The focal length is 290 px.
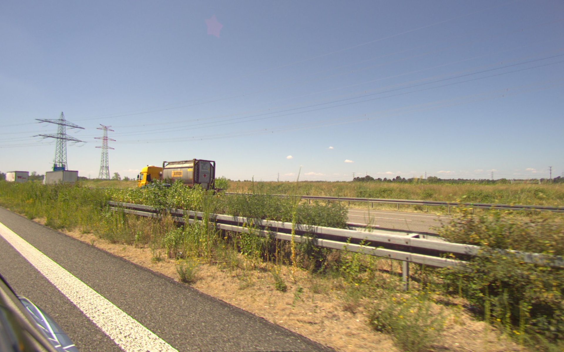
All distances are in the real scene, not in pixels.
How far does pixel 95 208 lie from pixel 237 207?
5.90 m

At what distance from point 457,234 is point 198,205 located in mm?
5642

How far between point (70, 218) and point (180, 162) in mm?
20615

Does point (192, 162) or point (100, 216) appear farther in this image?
point (192, 162)

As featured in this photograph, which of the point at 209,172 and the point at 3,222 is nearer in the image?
the point at 3,222

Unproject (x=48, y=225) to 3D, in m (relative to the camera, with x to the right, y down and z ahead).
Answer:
(-7.30, 1.57, 9.34)

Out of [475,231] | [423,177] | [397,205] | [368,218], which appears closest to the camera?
[475,231]

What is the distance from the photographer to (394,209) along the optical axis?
2213cm

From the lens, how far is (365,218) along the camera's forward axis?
429cm

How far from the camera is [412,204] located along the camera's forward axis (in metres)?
20.6

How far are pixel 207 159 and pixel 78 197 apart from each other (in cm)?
1542

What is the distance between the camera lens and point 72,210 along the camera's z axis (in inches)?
410

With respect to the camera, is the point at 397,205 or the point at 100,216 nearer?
the point at 100,216

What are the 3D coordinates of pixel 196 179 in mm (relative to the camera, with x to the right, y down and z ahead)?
(-7716, 429, 27716)

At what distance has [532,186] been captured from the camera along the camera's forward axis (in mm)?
20402

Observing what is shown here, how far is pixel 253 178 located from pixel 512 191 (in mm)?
22680

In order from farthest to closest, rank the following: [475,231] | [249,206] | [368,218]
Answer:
[249,206]
[368,218]
[475,231]

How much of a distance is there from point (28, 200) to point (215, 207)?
14411mm

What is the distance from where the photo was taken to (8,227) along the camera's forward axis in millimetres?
9416

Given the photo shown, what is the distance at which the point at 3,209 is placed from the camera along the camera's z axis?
51.6ft

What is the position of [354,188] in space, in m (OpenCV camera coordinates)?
(7.42, 1.28, 28.13)

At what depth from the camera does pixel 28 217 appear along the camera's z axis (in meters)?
11.4

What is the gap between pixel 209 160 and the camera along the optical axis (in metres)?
27.1
